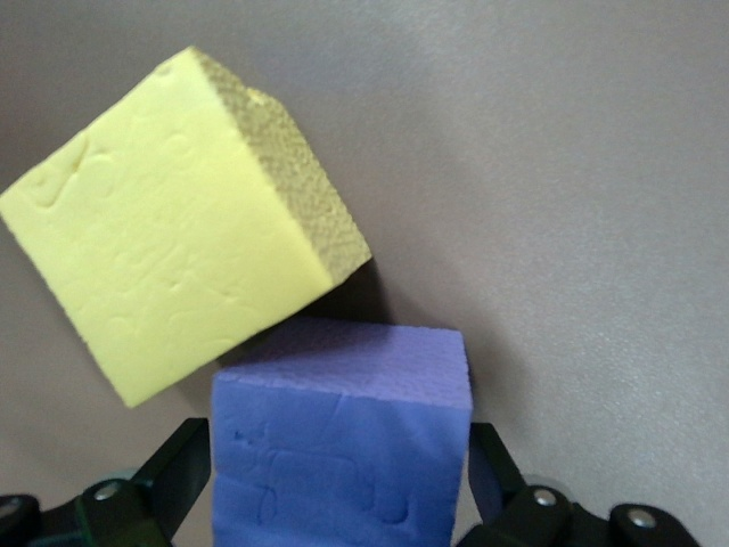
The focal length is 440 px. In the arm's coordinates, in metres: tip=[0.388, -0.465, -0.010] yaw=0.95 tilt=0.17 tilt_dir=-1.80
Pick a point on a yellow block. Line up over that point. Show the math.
Yellow block: at (186, 222)
Going straight down, the gripper lands at: (340, 445)
Offset right in the image ~ -0.017 m
Offset up in the image ~ 0.085 m
Image right, in the arm's axes = (cos(yaw), sin(yaw)) = (cos(0.95), sin(0.95)) = (0.582, 0.813)
Image up, in the arm's axes = (-sin(yaw), cos(yaw)) = (-0.813, 0.582)
Move = offset right * image right + offset up * image up = -0.017 * (0.582, 0.813) + 0.085 * (-0.813, 0.582) = (-0.079, 0.036) m
Target = tip + move = (0.388, -0.465) + (-0.079, 0.036) = (0.309, -0.429) m
Distance to move = sqrt((-0.079)**2 + 0.036**2) = 0.087 m
Lined up already (within 0.02 m)? 0.087 >= 0.02, so no
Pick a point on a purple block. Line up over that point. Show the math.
Purple block: at (343, 418)
Going straight down, the gripper lands at: (340, 445)
Offset right in the image ~ 0.014 m
Offset up in the image ~ 0.038 m
Image right, in the arm's axes = (cos(yaw), sin(yaw)) = (cos(0.95), sin(0.95)) = (0.582, 0.813)
Image up, in the arm's axes = (-sin(yaw), cos(yaw)) = (-0.813, 0.582)
Move = offset right * image right + offset up * image up = 0.014 * (0.582, 0.813) + 0.038 * (-0.813, 0.582) = (-0.023, 0.033) m
Target = tip + move = (0.388, -0.465) + (-0.023, 0.033) = (0.365, -0.432) m
Distance to move = sqrt((-0.023)**2 + 0.033**2) = 0.040 m
Lined up already (within 0.02 m)? 0.040 >= 0.02, so no
